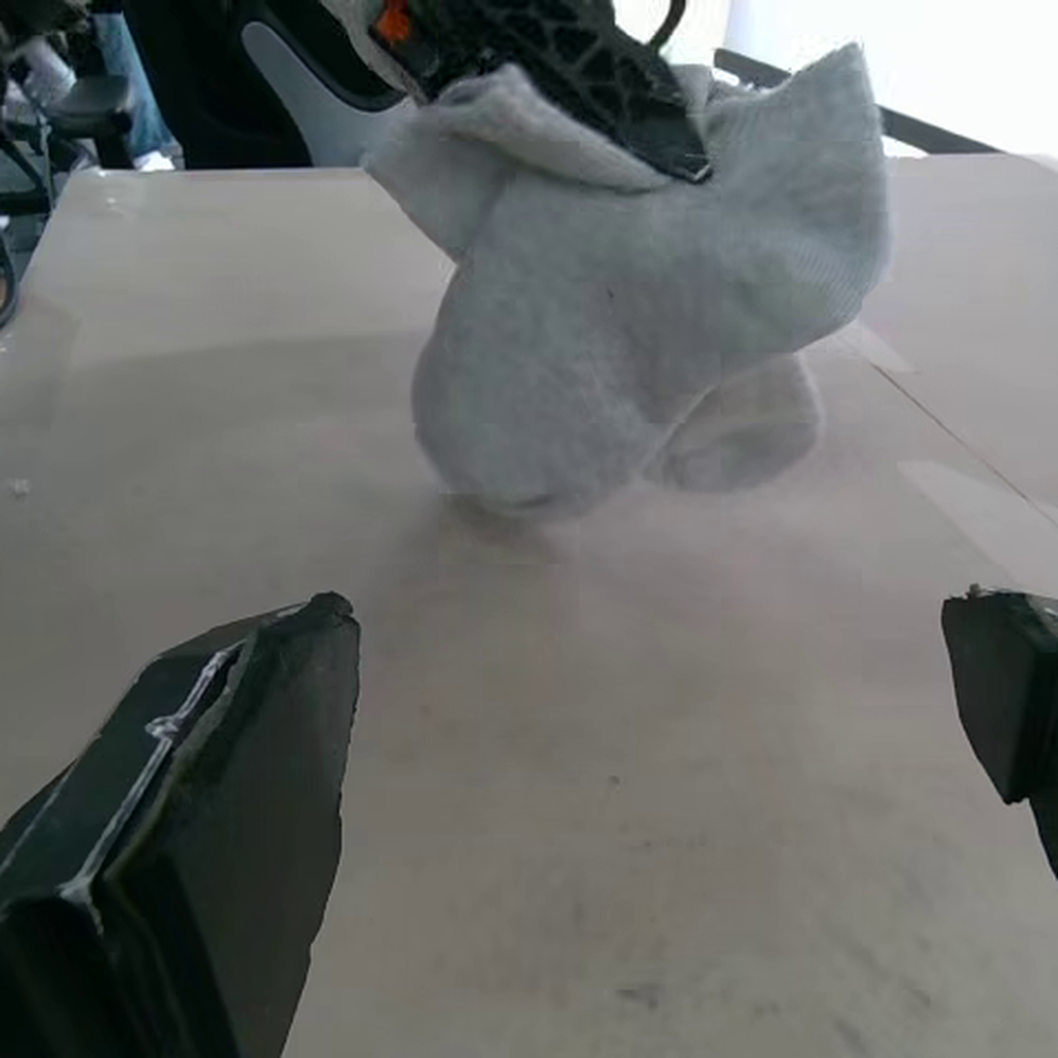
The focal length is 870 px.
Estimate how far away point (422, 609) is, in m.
0.25
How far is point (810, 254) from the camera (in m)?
0.19
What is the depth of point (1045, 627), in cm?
8.1
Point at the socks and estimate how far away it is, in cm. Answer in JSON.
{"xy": [624, 331], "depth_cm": 21.6}
